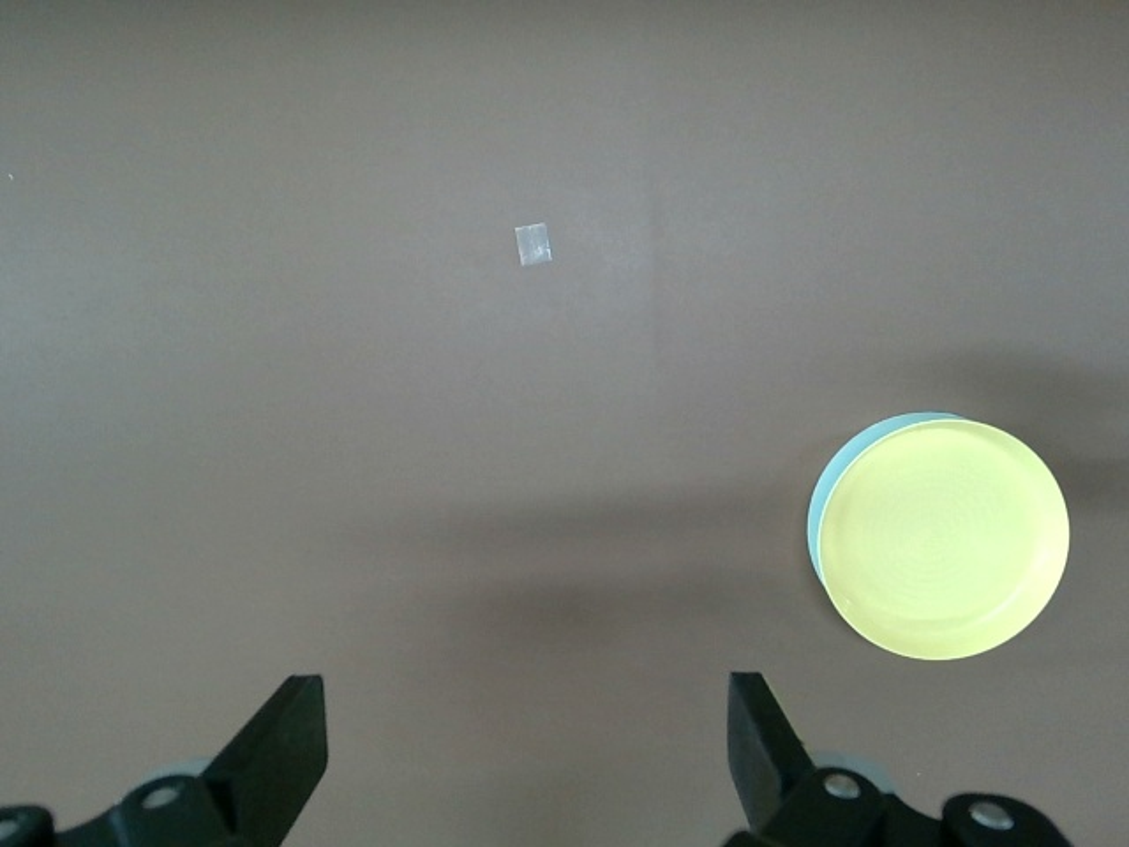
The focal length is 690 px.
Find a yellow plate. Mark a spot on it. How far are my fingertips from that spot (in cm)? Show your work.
Where the fingertips would meet: pixel (527, 689), depth ≈ 16.4 cm
Yellow plate: pixel (946, 524), depth ≈ 52.0 cm
Ahead = object depth - fingertip depth = 52.0 - 16.4 = 35.6 cm
Right of the fingertips ≈ 29.8 cm
Down from the fingertips ≈ 1.0 cm
Total distance = √(ahead² + right² + down²) = √(35.6² + 29.8² + 1.0²) = 46.4 cm
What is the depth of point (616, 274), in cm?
52.7
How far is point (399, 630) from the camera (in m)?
0.57
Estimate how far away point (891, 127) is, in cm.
50.4
